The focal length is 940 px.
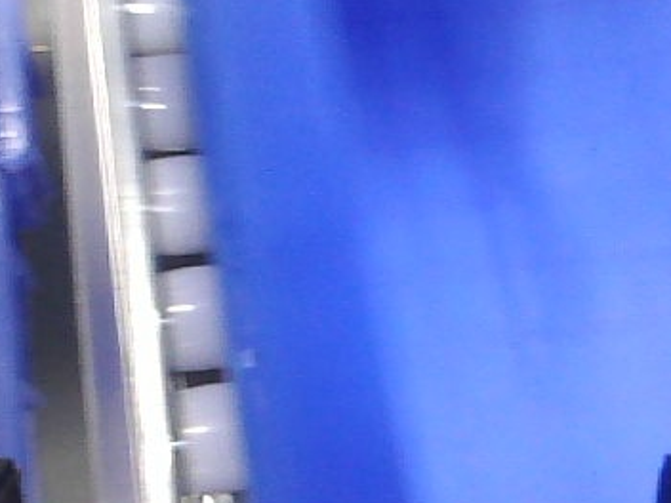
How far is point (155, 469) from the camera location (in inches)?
10.66

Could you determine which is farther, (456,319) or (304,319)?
(456,319)

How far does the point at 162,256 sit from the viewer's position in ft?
0.957

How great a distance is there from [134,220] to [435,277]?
0.315 ft

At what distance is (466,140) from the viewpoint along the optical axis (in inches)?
11.43

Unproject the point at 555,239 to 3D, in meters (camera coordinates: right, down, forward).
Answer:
(0.066, -0.004, 0.281)

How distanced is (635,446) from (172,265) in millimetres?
146

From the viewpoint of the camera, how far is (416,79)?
29.8 cm

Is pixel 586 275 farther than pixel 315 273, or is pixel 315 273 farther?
pixel 586 275

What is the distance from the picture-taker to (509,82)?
0.297 m

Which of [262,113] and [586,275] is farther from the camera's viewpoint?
[586,275]

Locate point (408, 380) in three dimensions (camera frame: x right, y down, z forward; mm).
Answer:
(21, 37, 268)

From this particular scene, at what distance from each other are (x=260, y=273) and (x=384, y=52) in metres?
0.160

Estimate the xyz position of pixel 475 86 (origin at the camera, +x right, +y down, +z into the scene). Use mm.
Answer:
(45, -52, 296)

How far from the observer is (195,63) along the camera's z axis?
0.180 meters

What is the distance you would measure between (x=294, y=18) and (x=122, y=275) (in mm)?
135

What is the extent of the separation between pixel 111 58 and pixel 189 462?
13.6 cm

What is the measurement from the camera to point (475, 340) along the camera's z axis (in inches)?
10.69

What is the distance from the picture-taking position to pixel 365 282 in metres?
0.157

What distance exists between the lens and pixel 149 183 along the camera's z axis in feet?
0.980

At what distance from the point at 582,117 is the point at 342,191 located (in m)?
0.157
